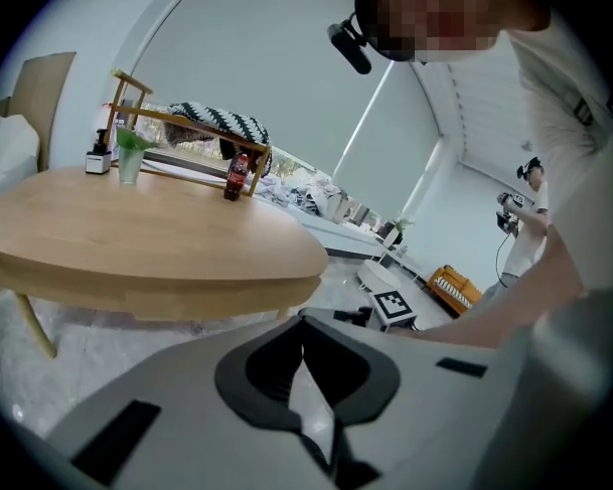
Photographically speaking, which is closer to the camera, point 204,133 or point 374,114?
point 204,133

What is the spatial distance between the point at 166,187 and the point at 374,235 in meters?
2.207

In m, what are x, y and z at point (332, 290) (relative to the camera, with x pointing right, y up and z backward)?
(0.203, -0.351, -1.147)

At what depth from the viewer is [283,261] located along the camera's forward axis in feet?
1.053

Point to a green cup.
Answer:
[130,159]

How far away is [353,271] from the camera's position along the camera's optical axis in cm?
165.1

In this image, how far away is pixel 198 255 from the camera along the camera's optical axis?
213mm

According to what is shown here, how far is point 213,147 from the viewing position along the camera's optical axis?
0.878 m

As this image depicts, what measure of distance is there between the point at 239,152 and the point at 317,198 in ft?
2.216

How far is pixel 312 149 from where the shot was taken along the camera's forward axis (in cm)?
109.5

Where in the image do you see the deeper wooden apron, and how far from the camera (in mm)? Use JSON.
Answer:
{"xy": [182, 297], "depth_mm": 178}

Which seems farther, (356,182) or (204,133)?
(356,182)

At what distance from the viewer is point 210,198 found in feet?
1.391

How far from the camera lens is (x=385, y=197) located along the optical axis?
187.7 cm

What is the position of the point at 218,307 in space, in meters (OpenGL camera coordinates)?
(-0.151, -0.110, -0.232)

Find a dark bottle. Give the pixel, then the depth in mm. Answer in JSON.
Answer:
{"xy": [236, 176], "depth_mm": 443}

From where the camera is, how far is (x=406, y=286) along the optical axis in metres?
2.074

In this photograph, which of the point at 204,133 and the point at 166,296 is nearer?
the point at 166,296

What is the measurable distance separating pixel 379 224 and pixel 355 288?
4.671ft

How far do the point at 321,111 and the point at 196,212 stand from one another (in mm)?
1196

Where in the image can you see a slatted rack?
[151,114]
